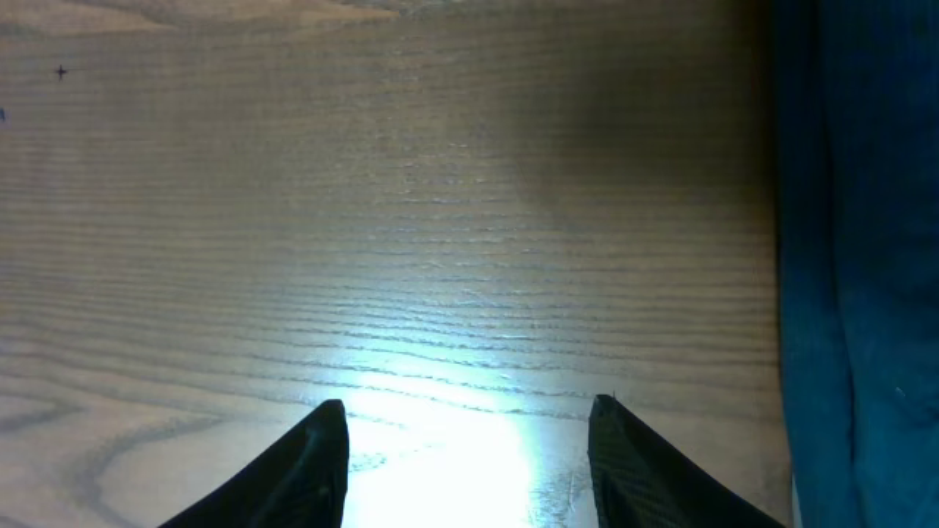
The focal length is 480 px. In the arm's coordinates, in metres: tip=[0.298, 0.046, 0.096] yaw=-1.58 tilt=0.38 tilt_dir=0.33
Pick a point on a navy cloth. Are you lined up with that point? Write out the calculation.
Navy cloth: pixel (856, 56)
Where the gripper would land: (499, 326)
Error right in the picture ≈ 0.110 m
Error up in the picture ≈ 0.094 m
Picture right, in the arm's axes = (cos(yaw), sin(yaw)) = (cos(-1.58), sin(-1.58)) = (-0.009, -1.000)
Picture up, in the arm's axes = (-sin(yaw), cos(yaw)) = (1.000, -0.009)
Move = error right · picture right + error up · picture up = 0.110 · (-0.009, -1.000) + 0.094 · (1.000, -0.009) = (0.093, -0.111) m
Target = tip + move = (0.298, 0.046) + (0.093, -0.111) = (0.391, -0.065) m
Distance to move = √(0.093² + (-0.111)²) = 0.145 m
Lined up (within 0.02 m)? 0.145 ≥ 0.02, so no
